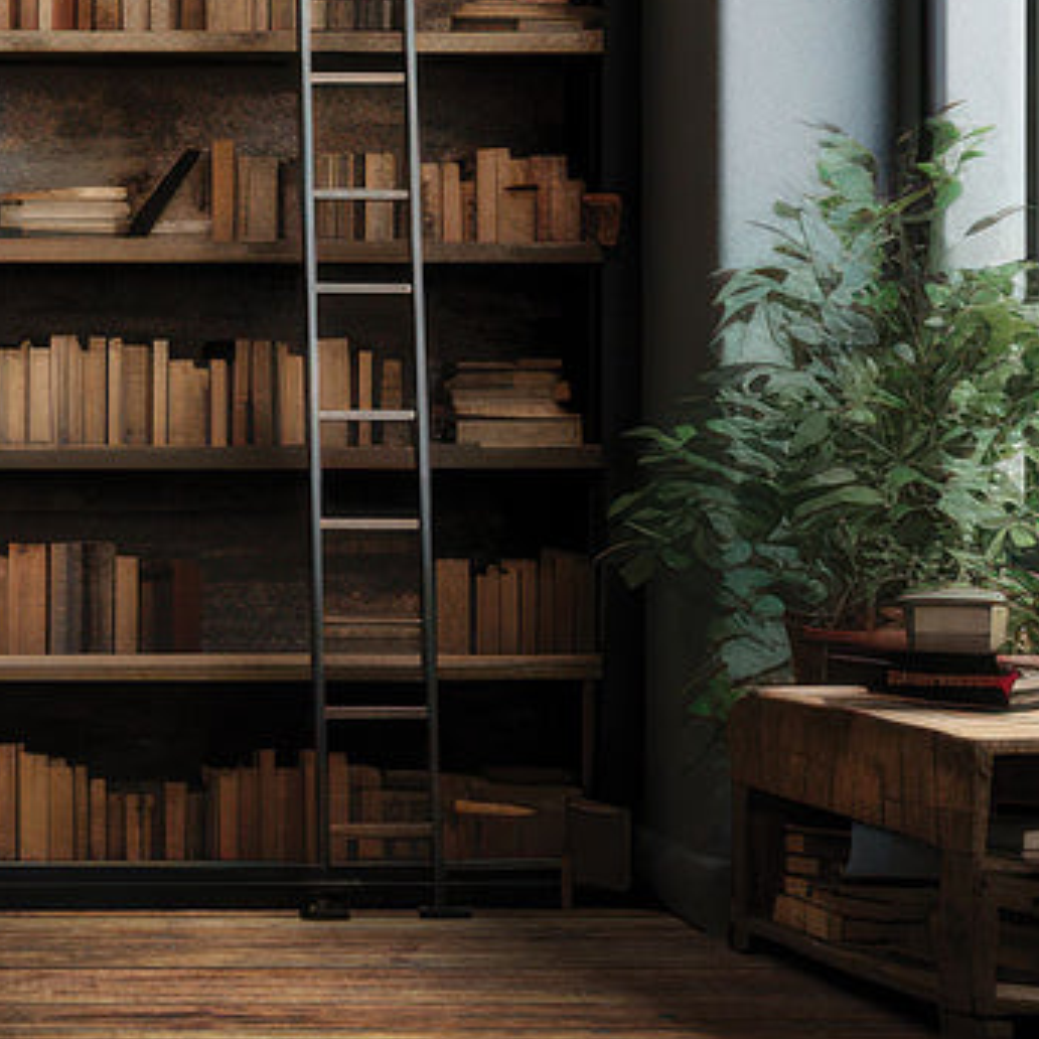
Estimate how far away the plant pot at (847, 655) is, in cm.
435.9
